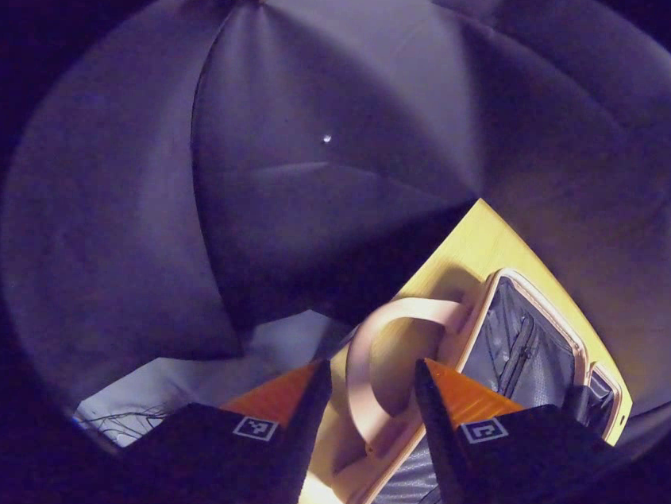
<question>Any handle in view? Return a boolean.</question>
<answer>True</answer>
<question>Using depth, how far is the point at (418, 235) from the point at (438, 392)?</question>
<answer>About 44.1cm.</answer>
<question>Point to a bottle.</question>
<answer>I don't see the bottle anywhere in the frame.</answer>
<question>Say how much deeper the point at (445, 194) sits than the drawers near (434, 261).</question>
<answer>I don't see any drawers in this image.</answer>
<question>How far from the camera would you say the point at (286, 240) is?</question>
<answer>About 47.1cm.</answer>
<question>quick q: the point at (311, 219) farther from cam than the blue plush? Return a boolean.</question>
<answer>No blue plush in view, so I can't say.</answer>
